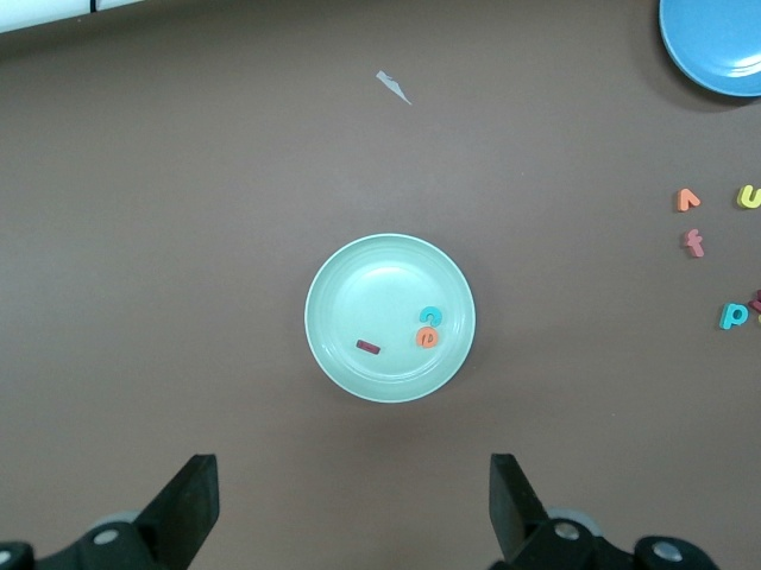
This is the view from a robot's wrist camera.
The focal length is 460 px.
If the gripper moves 0.29m in the direction it points, is it still short of the green plate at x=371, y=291, or not?
Yes
How far up or down in the gripper frame must the TCP shift to be aligned with the green plate?
0.026m up
